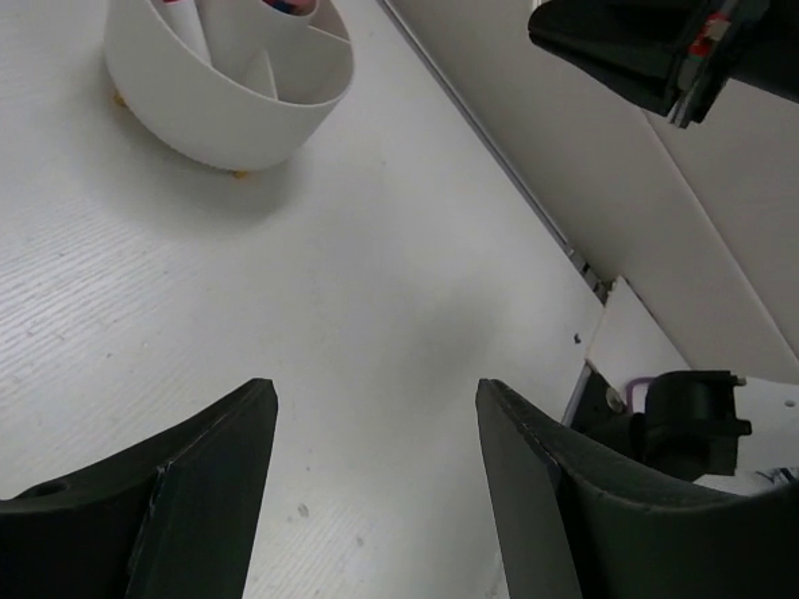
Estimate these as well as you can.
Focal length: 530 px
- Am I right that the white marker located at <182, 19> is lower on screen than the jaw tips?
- no
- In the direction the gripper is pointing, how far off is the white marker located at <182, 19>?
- 24.4 centimeters
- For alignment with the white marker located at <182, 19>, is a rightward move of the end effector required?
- no
